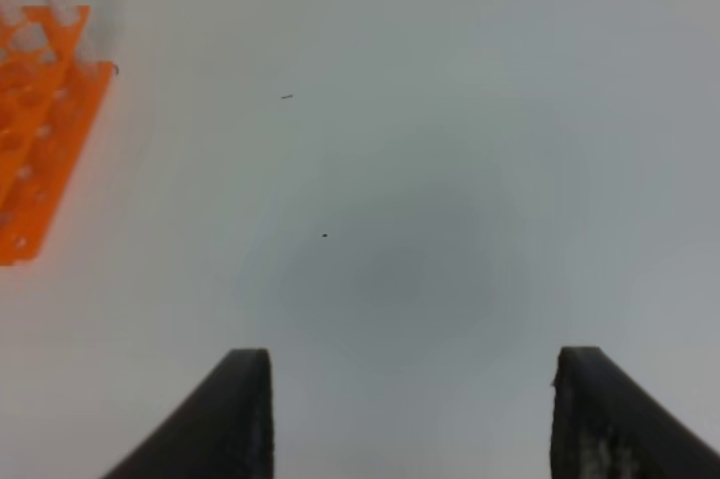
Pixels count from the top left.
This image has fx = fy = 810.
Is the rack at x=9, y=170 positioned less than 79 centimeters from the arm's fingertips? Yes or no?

Yes

